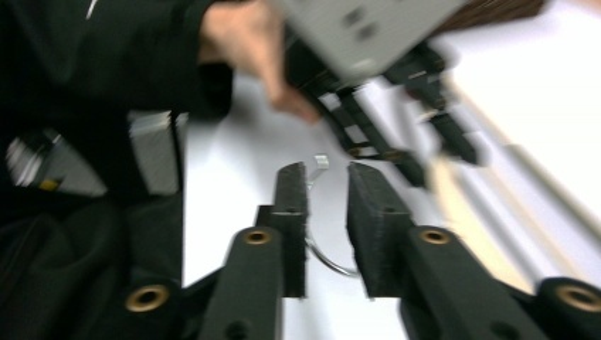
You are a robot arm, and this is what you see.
estimated depth of the spot at (201, 245) (cm): 21.8
estimated depth of the spot at (261, 146) (cm): 27.6
estimated depth of the spot at (416, 50) (cm): 17.8
estimated depth of the spot at (496, 115) (cm): 27.2
